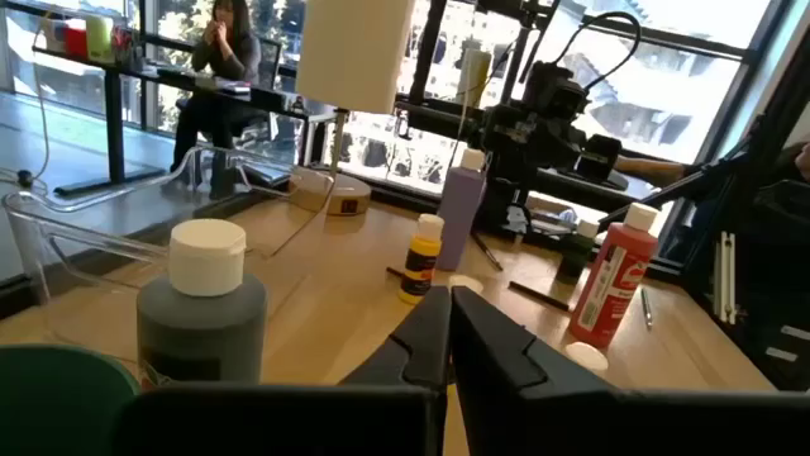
If you ran a tape measure from the lens to each object, which of the white cap at (206, 245) or the bottle at (628, 247) would give the larger reading? the bottle
If the arm carries something sideways from the white cap at (206, 245) to the bottle at (628, 247), which direction does it move across the picture, left or right? right
After rotating this photo by 180 degrees, is the white cap at (206, 245) to the left or right of the bottle at (628, 247)? right
Suppose the bottle at (628, 247) and the white cap at (206, 245) traded spots. Would the bottle at (628, 247) then be farther from the camera than the white cap at (206, 245)? no
